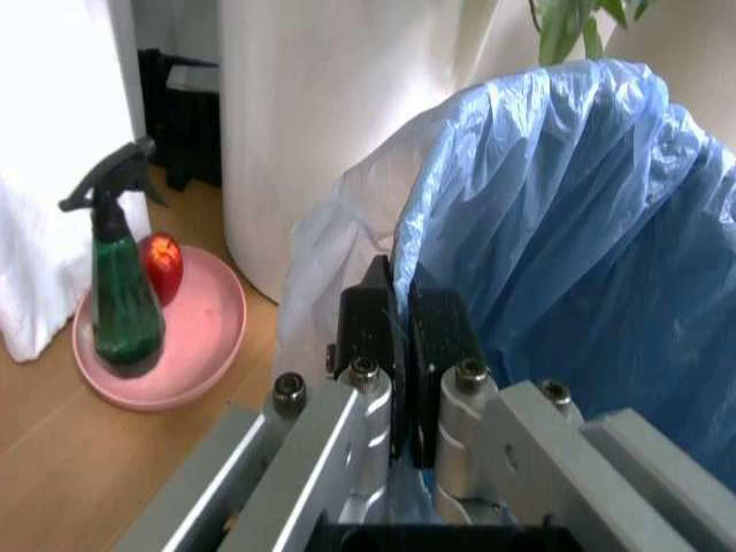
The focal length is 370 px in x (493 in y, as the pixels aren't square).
Q: How far from the camera would you say the spot at x=510, y=100 is (inches)? Just the number.
A: 6.2
Q: What's the depth to the pink plate at x=201, y=345 (inches)? Just the number.
A: 20.6
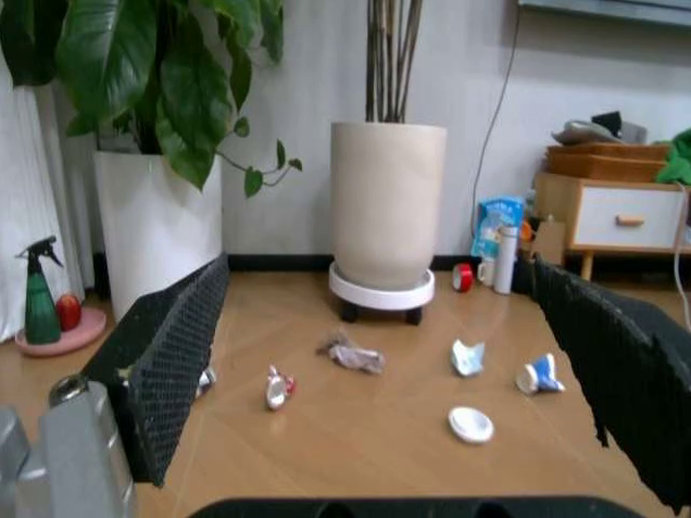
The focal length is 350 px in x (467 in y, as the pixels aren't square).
Q: How far from the camera would you say the packet at x=538, y=374 is (inches)? Just the number.
A: 37.3
Q: What's the depth to the disc at x=473, y=422 (inches)? Just the number.
A: 32.2
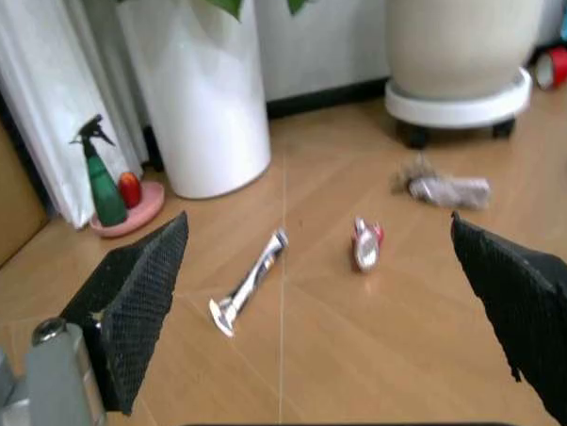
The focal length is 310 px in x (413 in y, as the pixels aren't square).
Q: How far from the camera would you say the silver wrapper at x=250, y=283 is (inches)? Just the number.
A: 23.2
Q: What's the depth to the spot at x=371, y=15 (inches)? Just the number.
A: 48.2
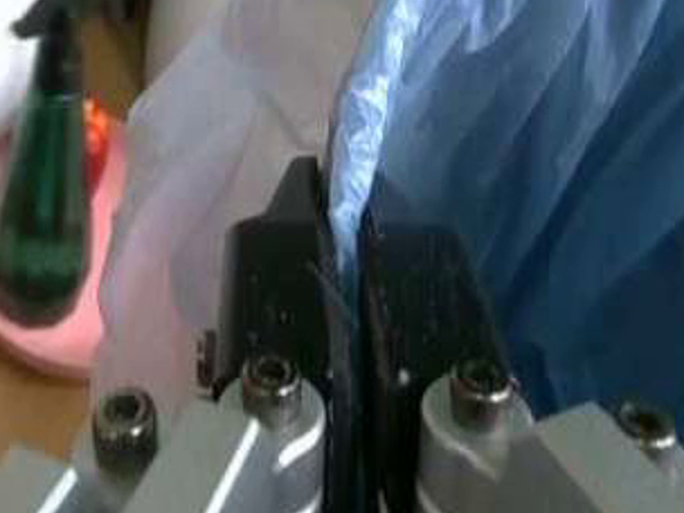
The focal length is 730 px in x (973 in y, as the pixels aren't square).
Q: How far from the camera would you say the green spray bottle at x=43, y=201 is (inches)? Just the number.
A: 19.6
Q: What's the depth to the spot at x=30, y=325 (inches)? Just the number.
A: 21.2
